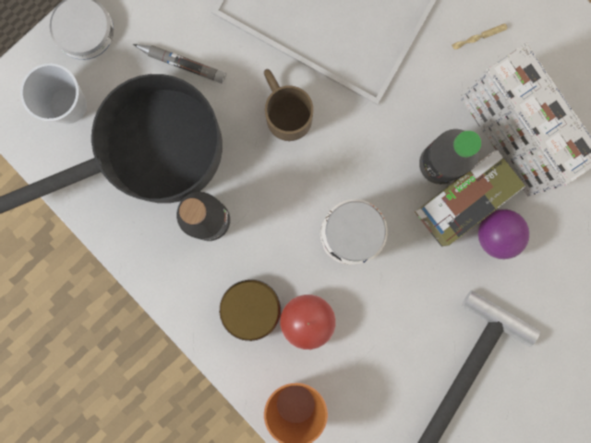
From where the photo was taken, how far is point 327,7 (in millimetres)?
1405

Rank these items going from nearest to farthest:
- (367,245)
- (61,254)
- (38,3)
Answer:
(367,245)
(38,3)
(61,254)

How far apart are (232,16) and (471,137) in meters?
0.427

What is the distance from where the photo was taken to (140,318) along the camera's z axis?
2220 mm

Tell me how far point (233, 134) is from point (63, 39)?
0.269m

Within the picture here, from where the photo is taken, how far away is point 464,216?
4.338 feet

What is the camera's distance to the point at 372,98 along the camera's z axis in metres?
1.390

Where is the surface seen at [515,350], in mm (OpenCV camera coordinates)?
(309, 181, 1386)

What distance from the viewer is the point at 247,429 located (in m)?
2.208

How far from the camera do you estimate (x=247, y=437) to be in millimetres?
2208

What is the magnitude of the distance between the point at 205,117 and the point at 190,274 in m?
0.223

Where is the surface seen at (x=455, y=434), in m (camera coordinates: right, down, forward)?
(0.224, 0.298, 1.381)

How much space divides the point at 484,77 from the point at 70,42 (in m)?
0.570

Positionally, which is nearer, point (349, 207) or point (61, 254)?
point (349, 207)

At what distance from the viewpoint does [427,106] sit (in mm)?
1401

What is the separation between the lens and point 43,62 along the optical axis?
4.608 feet

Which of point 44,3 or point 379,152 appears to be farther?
point 44,3
